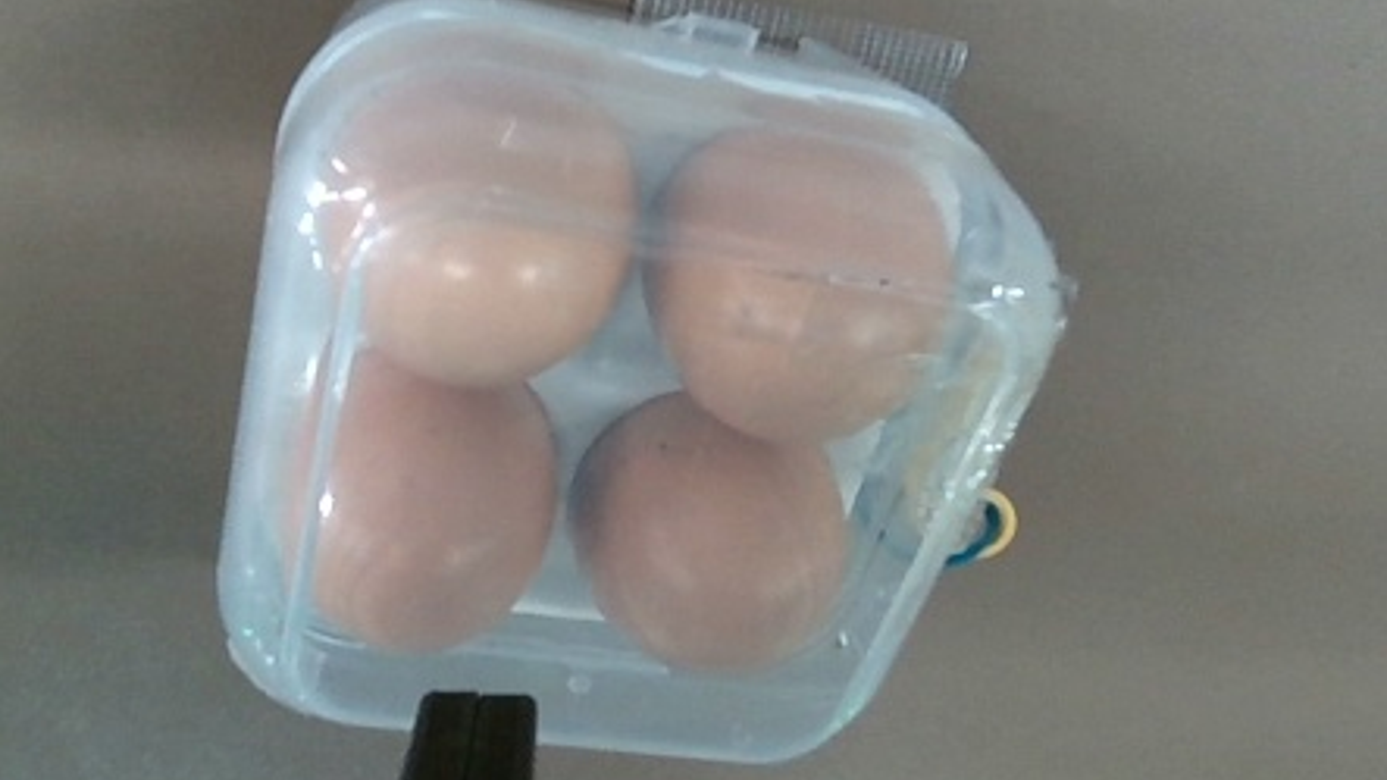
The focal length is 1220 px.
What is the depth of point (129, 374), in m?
0.209
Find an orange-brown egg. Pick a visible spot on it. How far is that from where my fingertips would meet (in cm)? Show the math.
Where the fingertips would meet: at (475, 767), depth ≈ 16.4 cm
Orange-brown egg: at (439, 480), depth ≈ 17.3 cm
Forward = object depth − fingertip depth = 17.3 − 16.4 = 0.9 cm
Right of the fingertips ≈ -0.6 cm
Down from the fingertips ≈ -3.8 cm
Total distance = √(forward² + right² + down²) = √(0.9² + (-0.6)² + (-3.8)²) = 4.0 cm
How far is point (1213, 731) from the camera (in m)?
0.278
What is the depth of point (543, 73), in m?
0.164
